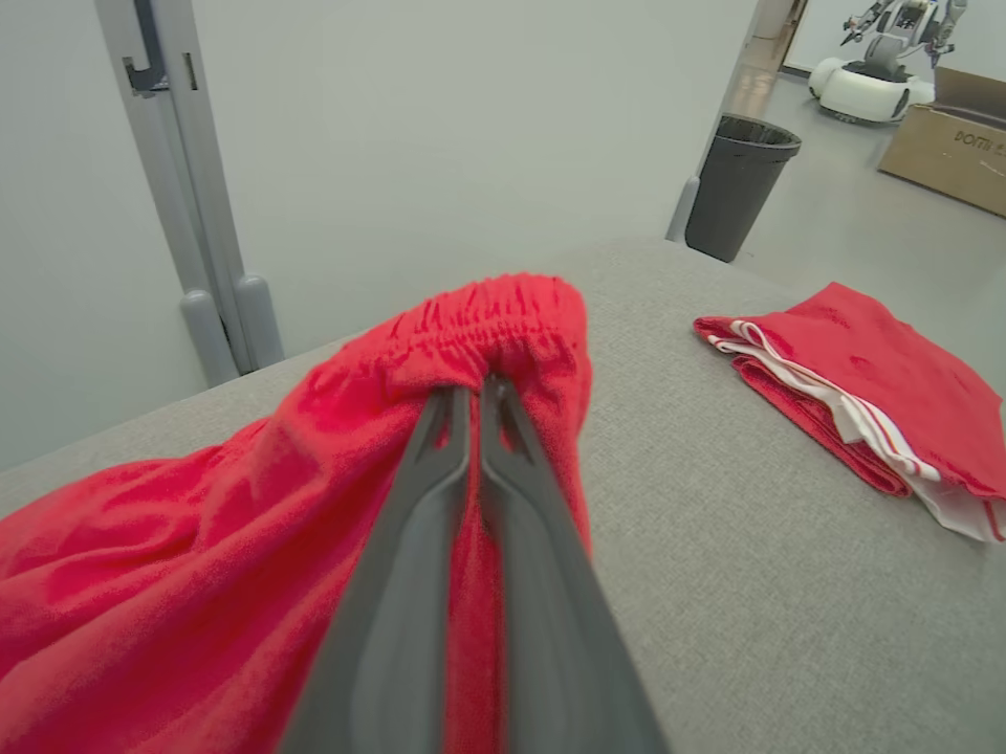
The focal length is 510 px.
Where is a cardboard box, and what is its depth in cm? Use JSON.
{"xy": [989, 145], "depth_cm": 173.9}
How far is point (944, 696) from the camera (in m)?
0.234
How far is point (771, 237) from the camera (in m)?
1.613
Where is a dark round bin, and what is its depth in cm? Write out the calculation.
Location: (729, 165)
Endpoints: (700, 174), (765, 199)
Apparent size = sqrt((765 - 700)^2 + (199 - 174)^2) = 70 px
Real size: about 16.9 cm
Depth = focal length * real size / apparent size = 510 * 16.9 / 70 = 123.1 cm
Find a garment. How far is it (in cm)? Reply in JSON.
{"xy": [882, 396], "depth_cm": 35.7}
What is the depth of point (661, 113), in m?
0.990
